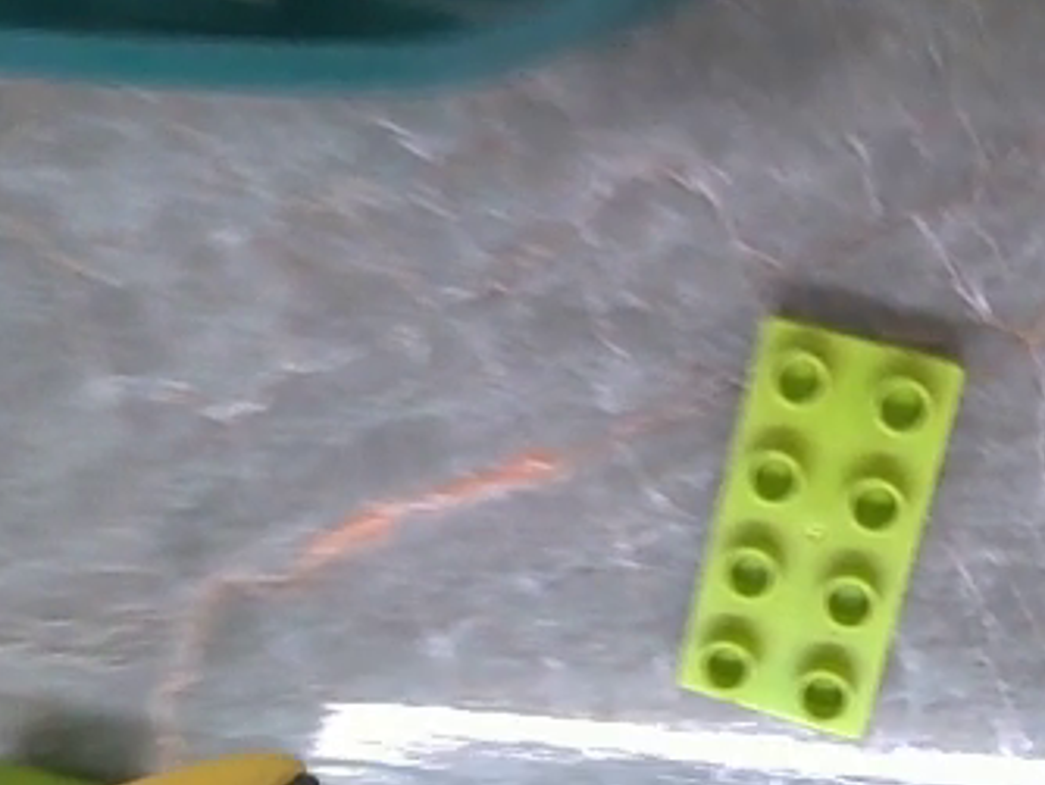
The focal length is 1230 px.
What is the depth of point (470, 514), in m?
0.215
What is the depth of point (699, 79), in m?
0.197
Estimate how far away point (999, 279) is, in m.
0.192
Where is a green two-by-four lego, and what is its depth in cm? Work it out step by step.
Pixel: (818, 520)
Edges: (772, 713), (866, 339)
Span in pixels = sqrt((866 - 772)**2 + (713 - 339)**2) = 386 px
Actual span ~ 6.2 cm
Depth = focal length * actual span / span in pixels = 1230 * 6.2 / 386 = 19.8 cm
